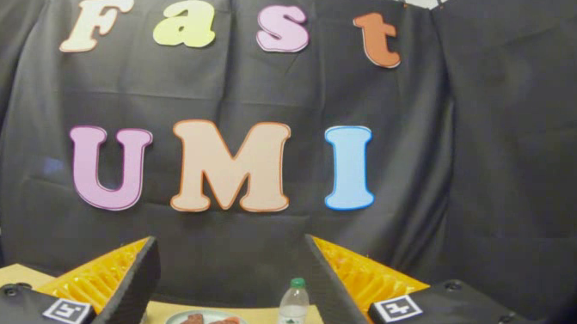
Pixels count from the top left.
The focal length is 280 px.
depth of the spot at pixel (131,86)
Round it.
78 cm

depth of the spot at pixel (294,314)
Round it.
50 cm

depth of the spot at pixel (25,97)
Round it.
68 cm

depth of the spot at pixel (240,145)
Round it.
82 cm

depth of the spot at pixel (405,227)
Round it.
88 cm

